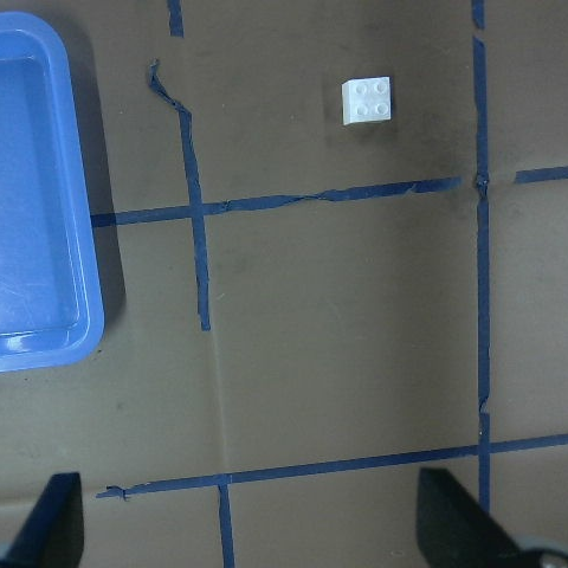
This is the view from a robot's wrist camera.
Prompt: How far ahead of your fingertips is the block, counting only the way the gripper faces? (in inches)
Response: The block: 11.0 inches.

Prompt: Across and up/down, how far is the block from where the TCP is pointing? (in inches)
Response: It needs 4.3 inches to the right and 6.8 inches up.

